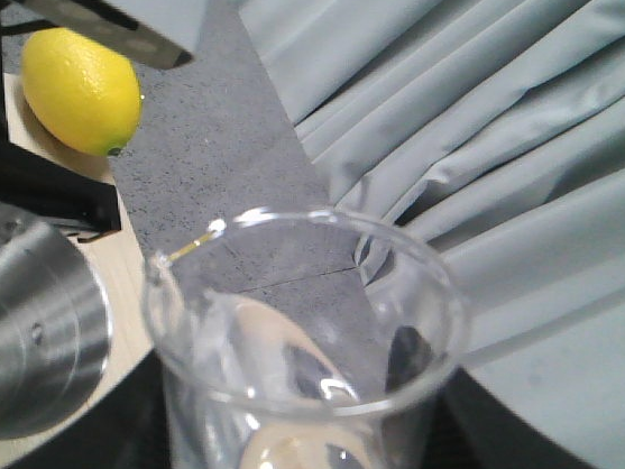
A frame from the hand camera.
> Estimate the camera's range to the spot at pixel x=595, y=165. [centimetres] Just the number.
54.2
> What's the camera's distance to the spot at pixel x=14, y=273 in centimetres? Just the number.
11.4
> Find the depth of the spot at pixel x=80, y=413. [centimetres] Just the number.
10.7
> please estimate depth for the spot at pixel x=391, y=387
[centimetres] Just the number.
12.1
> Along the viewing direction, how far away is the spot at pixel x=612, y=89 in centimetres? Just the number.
51.8
